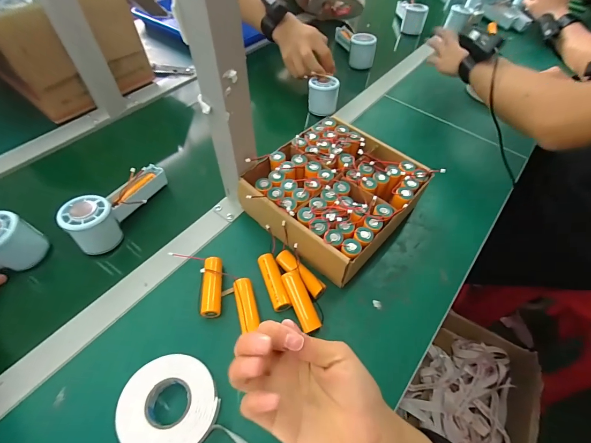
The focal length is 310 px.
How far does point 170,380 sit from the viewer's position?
1.022 ft

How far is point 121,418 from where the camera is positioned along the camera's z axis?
0.288 metres

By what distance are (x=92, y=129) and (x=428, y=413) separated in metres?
0.910

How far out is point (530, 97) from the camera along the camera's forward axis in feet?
1.410

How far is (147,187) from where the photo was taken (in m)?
0.459

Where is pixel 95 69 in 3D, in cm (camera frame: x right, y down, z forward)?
(-34.3, -26.0, 53.7)

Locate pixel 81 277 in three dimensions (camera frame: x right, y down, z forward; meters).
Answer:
(-0.298, 0.079, 0.433)

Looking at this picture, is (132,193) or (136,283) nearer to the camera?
(136,283)

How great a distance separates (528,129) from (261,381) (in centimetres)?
48.5

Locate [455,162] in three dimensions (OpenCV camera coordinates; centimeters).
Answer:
(32.5, -12.1, 62.5)

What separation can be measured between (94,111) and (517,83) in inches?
28.36

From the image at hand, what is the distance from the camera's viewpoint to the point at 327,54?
1.946 ft

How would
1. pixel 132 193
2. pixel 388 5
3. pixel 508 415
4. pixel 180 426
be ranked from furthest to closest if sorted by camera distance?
pixel 388 5, pixel 508 415, pixel 132 193, pixel 180 426

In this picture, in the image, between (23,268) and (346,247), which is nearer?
(346,247)

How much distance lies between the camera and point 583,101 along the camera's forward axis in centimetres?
38.1

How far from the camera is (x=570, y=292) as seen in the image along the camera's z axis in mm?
666

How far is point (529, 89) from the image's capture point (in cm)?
43.0

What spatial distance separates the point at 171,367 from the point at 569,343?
129.0cm

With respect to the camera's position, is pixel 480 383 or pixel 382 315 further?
pixel 480 383

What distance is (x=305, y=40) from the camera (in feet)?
1.917

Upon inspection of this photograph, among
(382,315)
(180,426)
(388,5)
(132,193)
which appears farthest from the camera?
(388,5)

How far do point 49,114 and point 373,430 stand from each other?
673 mm

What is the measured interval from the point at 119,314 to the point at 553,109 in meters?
0.612
